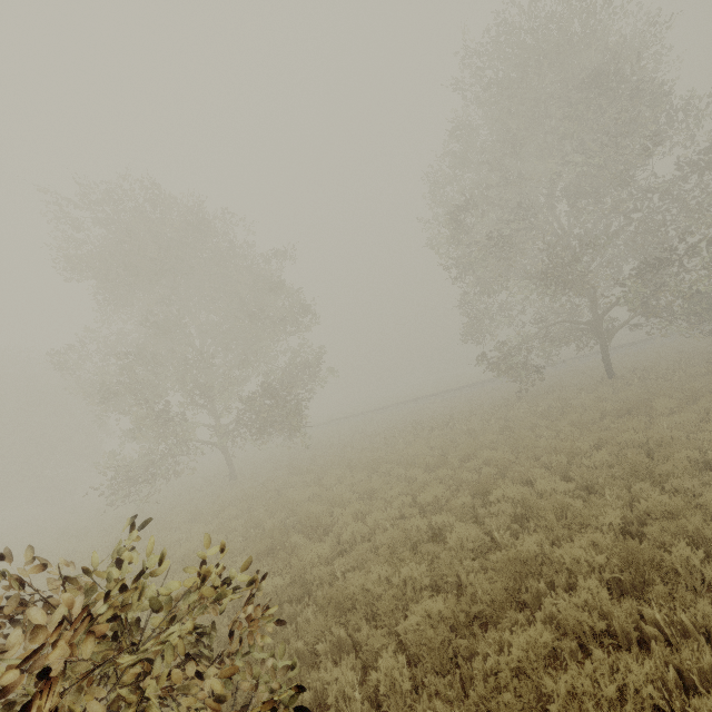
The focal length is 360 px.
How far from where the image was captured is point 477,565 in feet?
20.2

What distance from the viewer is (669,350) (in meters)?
23.4

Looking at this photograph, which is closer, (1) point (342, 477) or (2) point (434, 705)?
(2) point (434, 705)

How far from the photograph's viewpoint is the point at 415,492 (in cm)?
1049

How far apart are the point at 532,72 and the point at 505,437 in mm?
14880

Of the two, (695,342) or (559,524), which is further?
(695,342)

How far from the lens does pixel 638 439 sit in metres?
9.33

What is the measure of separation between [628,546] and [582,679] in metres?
2.34

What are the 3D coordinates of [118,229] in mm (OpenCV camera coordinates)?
(-12697, -6750, 19031)

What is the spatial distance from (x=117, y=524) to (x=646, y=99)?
2859 cm

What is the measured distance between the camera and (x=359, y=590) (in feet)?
19.8

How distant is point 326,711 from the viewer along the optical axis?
14.6ft

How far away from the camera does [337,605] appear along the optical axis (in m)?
5.87

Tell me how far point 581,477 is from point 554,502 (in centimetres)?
179

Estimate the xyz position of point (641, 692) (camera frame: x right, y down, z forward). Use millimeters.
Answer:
(2608, 3076, 3254)

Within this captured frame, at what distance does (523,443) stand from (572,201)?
1187 cm

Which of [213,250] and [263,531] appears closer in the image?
[263,531]

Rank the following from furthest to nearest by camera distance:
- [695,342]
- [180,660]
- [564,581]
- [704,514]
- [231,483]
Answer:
[695,342]
[231,483]
[704,514]
[564,581]
[180,660]

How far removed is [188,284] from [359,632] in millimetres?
20635

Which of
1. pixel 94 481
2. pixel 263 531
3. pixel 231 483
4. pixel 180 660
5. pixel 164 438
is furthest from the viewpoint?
pixel 94 481

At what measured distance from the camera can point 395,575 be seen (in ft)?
20.7

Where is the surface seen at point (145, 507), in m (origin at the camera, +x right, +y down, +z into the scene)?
(-11.70, 8.42, 19.75)
